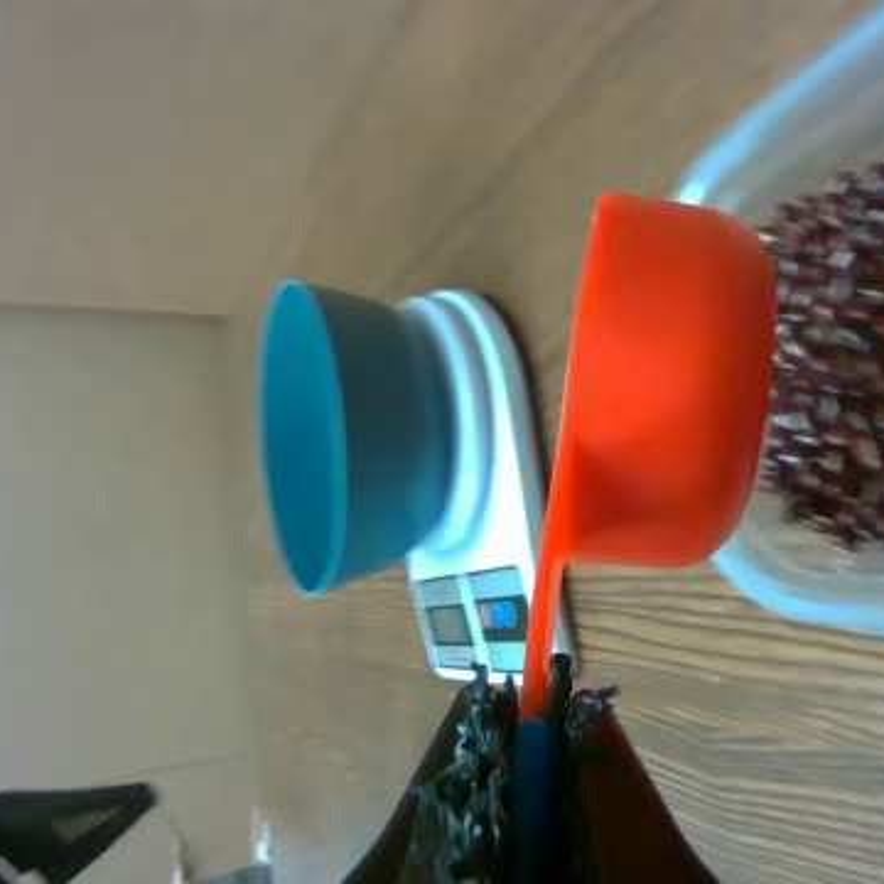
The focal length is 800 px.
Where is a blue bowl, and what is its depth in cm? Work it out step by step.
Pixel: (352, 389)
Edge pixels: (354, 298), (354, 578)
Size in the image = 578 - 298 = 280 px
Physical size ≈ 13.7 cm
Depth = focal length · physical size / size in the image = 800 · 13.7 / 280 = 39.1 cm
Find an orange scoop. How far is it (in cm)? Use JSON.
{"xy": [674, 317], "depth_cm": 11.2}
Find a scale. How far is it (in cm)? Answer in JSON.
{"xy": [472, 561], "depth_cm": 43.5}
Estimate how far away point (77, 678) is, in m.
1.017
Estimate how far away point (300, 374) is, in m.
0.489
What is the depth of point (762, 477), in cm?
21.1
